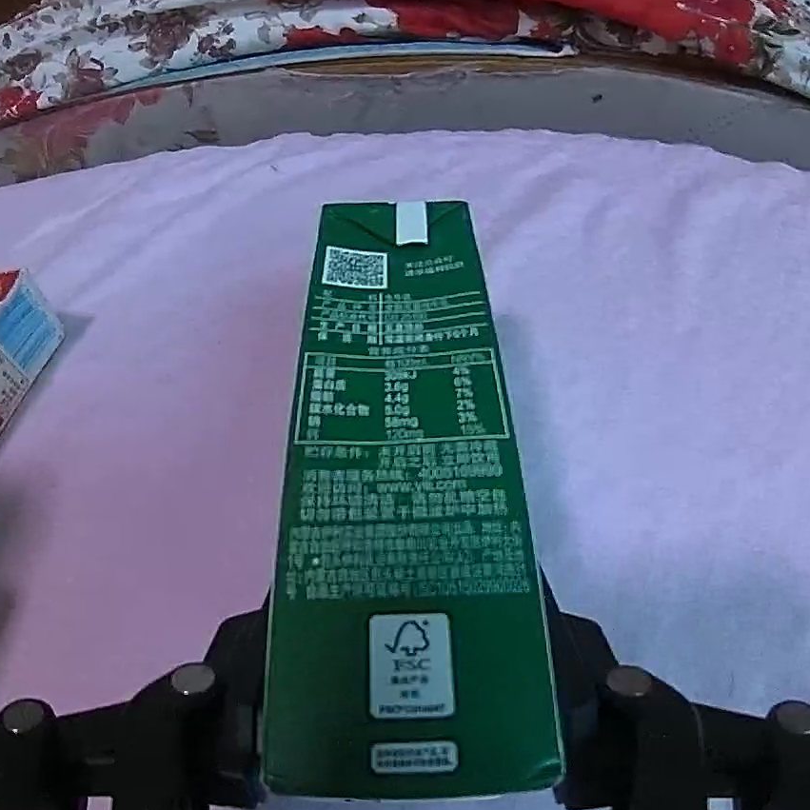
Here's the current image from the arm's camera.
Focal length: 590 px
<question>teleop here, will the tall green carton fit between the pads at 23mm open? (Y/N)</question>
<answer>N</answer>
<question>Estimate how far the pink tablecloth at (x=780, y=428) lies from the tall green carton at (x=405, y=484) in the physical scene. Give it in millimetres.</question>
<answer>Around 126mm</answer>
